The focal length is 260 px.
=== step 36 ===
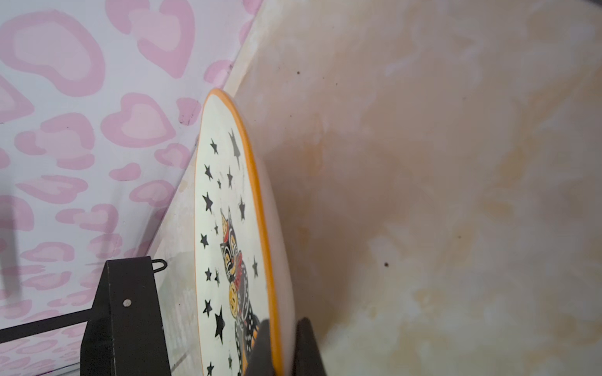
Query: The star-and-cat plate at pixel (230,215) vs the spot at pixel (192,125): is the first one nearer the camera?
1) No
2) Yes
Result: 2)
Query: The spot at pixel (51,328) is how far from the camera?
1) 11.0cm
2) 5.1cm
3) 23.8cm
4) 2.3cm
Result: 3)
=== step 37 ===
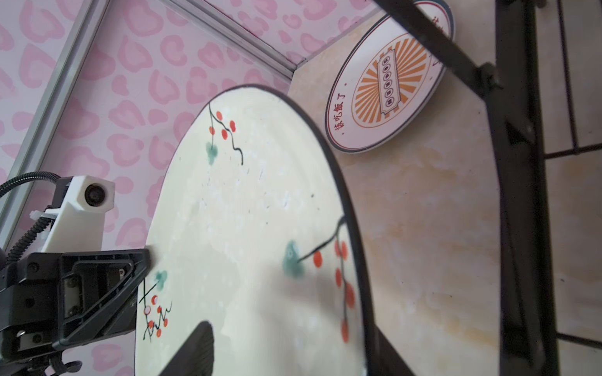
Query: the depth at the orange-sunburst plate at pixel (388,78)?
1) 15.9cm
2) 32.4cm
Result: 2)
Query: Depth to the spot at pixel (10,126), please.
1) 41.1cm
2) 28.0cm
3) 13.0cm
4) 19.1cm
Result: 1)
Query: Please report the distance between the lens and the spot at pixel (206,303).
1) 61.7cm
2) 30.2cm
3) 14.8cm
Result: 3)
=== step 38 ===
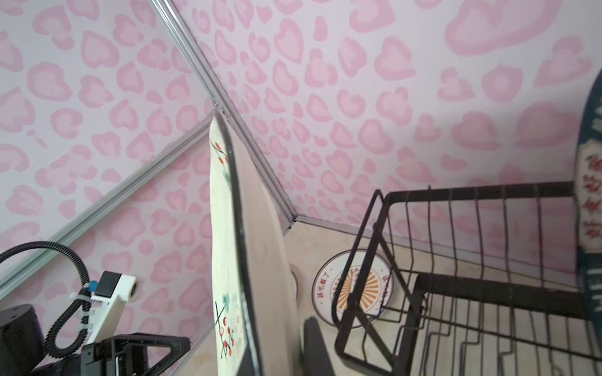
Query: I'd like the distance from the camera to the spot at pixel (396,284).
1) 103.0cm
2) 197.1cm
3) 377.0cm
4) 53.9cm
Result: 4)
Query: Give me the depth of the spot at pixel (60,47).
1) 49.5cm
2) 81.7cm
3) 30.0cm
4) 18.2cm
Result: 1)
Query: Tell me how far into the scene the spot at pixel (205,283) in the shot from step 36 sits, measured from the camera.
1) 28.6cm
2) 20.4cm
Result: 2)
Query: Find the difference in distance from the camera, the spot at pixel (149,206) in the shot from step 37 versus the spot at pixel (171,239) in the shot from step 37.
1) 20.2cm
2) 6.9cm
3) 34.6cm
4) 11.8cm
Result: 3)
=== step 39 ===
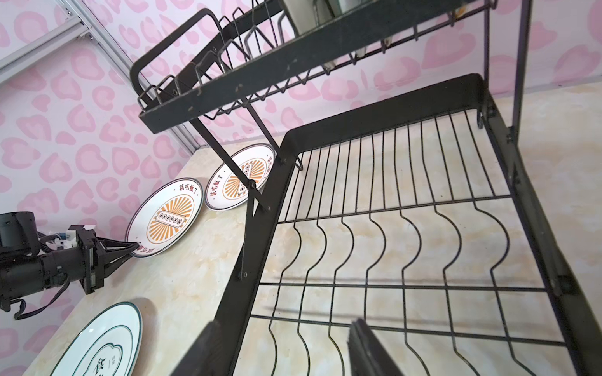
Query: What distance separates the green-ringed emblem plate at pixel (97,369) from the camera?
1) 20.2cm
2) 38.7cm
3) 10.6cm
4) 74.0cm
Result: 2)
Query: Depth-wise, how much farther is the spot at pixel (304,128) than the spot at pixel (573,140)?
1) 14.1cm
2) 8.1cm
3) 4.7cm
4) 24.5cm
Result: 1)
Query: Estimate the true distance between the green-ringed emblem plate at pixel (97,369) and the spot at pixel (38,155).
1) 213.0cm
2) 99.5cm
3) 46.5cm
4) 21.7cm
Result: 3)
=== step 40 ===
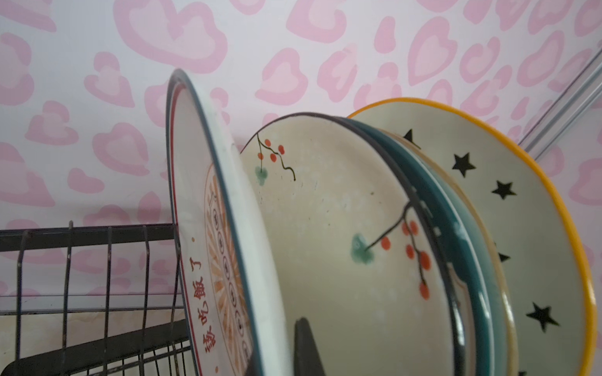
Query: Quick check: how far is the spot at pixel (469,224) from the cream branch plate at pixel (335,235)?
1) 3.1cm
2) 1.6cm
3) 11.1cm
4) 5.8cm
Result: 4)
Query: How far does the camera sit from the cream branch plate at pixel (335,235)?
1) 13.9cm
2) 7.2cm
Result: 1)
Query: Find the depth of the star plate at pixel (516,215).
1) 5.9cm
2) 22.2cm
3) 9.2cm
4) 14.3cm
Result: 4)
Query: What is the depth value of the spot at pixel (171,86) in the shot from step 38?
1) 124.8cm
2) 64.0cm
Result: 2)
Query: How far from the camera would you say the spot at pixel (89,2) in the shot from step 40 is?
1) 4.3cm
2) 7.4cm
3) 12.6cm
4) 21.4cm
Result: 4)
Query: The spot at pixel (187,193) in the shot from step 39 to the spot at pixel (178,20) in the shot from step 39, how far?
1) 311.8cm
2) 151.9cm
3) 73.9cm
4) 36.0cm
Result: 4)
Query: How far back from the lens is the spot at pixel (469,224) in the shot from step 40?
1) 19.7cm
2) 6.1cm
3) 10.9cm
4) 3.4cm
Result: 3)
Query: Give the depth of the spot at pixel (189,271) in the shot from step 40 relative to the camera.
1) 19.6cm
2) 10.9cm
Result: 1)
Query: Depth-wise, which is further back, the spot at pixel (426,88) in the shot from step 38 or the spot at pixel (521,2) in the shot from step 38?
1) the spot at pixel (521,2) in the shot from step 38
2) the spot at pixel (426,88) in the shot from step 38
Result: 2)
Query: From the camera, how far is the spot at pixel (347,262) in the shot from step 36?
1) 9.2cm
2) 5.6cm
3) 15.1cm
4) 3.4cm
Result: 3)
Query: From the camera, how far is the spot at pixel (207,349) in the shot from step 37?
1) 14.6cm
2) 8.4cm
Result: 2)
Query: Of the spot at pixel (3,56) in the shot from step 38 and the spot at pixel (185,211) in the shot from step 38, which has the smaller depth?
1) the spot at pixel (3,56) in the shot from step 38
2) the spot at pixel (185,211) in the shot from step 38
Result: 1)
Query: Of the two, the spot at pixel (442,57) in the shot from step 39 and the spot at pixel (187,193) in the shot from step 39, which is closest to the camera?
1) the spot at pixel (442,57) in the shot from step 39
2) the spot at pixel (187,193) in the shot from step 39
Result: 1)
